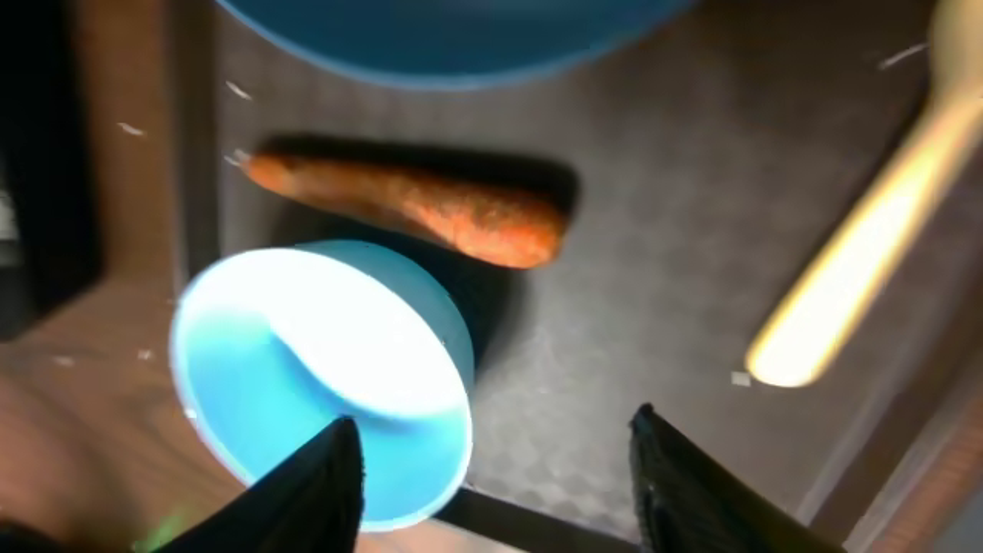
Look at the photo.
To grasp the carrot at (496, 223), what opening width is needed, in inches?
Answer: Around 0.9 inches.
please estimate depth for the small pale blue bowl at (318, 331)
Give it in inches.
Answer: Around 8.9 inches.
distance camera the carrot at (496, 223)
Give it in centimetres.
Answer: Around 16.2 centimetres.
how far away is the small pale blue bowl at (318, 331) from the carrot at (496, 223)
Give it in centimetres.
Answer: Around 10.9 centimetres.
